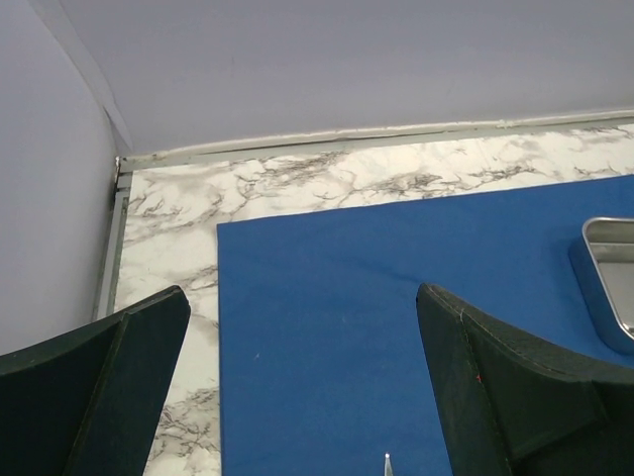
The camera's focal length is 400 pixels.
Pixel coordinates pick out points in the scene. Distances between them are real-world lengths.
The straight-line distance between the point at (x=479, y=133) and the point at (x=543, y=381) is 0.619 metres.
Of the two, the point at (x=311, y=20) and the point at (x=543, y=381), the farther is the point at (x=311, y=20).
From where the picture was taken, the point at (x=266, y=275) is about 0.470 metres away.
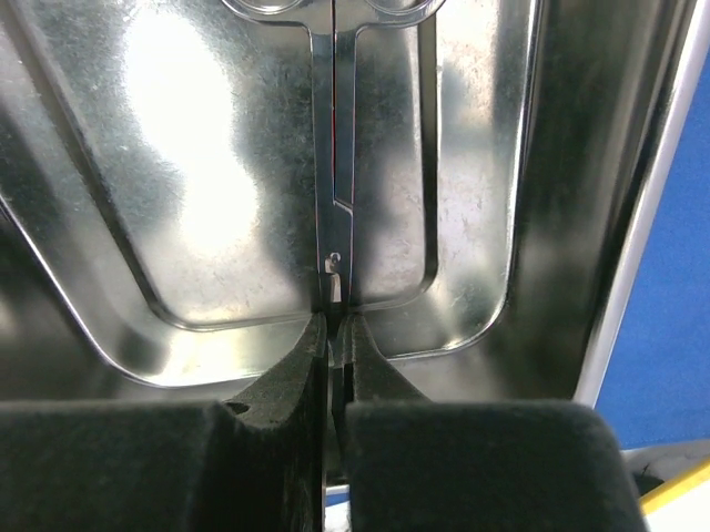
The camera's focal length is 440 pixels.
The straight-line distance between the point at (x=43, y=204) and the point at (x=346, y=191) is 0.087 metres.
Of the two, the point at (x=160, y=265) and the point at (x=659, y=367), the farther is the point at (x=659, y=367).
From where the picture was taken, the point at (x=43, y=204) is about 0.124 metres away.
